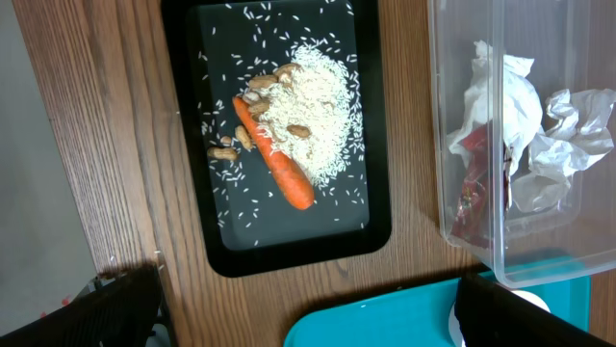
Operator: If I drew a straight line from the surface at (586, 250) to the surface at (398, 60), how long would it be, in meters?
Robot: 0.280 m
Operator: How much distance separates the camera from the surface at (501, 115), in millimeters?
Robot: 257 mm
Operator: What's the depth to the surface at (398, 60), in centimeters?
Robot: 33.1 cm
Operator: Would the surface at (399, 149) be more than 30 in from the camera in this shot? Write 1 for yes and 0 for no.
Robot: 0
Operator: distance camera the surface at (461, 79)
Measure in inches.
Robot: 12.6 in
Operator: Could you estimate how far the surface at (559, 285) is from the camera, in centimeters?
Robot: 42.1 cm
